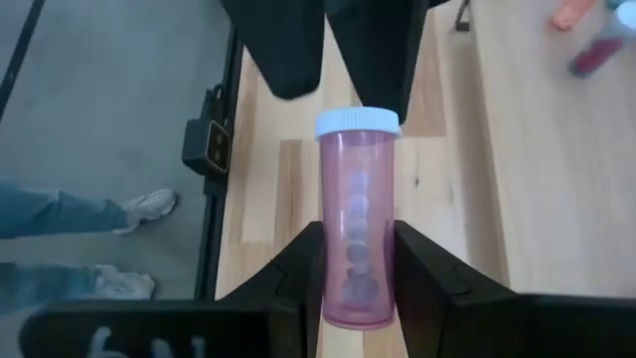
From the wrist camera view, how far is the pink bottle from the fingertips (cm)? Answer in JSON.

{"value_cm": 2.0}

